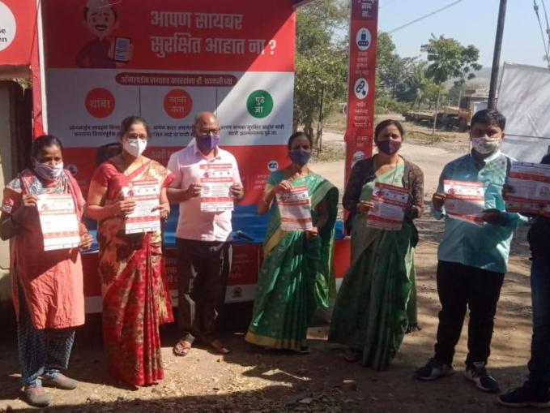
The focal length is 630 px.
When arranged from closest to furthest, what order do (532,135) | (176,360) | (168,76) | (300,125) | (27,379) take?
(27,379), (176,360), (168,76), (532,135), (300,125)

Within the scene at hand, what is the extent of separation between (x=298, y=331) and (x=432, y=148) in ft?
81.2

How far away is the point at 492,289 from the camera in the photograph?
13.6ft

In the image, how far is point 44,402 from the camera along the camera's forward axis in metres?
3.80

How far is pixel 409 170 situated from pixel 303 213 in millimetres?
780

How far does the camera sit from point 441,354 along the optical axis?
14.5ft

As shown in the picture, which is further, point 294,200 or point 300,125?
point 300,125

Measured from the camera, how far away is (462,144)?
30.6m

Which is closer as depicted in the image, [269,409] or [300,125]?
[269,409]

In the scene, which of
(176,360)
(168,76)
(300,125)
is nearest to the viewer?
(176,360)

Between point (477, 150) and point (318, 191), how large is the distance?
1.12 metres

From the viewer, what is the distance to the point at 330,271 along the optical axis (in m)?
4.94

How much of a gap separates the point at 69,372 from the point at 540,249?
10.6 feet

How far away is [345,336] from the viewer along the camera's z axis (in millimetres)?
4717

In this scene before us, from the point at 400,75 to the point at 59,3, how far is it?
220ft

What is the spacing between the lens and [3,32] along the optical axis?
171 inches

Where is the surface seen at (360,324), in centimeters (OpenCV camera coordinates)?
(63, 86, 465)

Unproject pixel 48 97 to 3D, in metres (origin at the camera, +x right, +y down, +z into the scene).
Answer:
(-1.98, -0.95, 5.34)

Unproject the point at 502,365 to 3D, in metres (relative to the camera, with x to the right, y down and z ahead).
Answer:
(1.71, 1.20, 4.88)

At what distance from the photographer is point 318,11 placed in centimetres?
2985

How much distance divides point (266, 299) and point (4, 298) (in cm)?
198

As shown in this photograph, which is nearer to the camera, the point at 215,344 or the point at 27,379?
the point at 27,379

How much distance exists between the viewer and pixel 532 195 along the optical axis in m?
3.60
